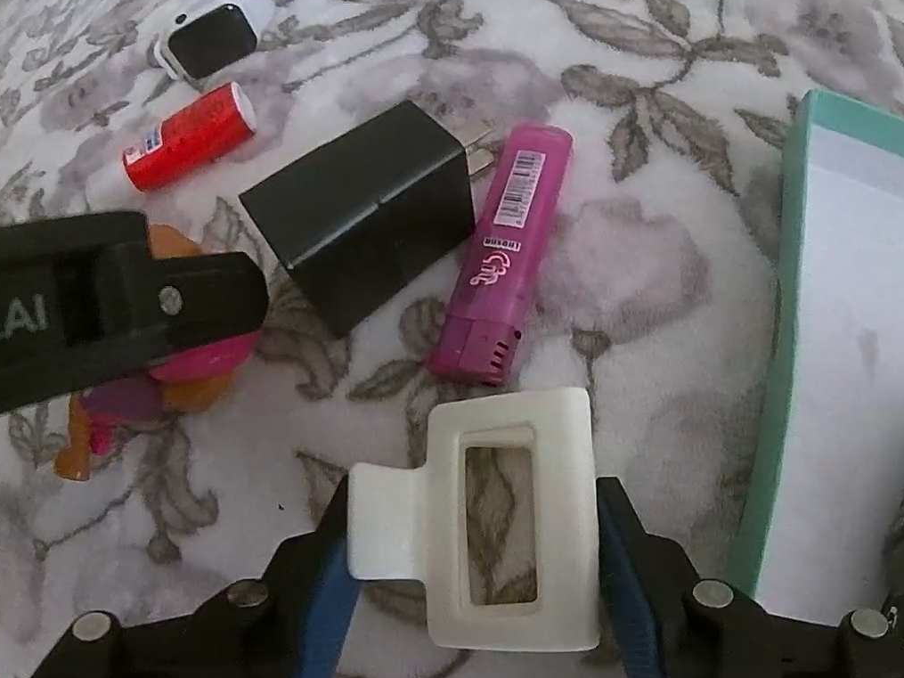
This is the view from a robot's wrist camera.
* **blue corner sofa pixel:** not found
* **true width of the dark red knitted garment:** no dark red knitted garment visible
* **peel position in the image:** no peel in this image
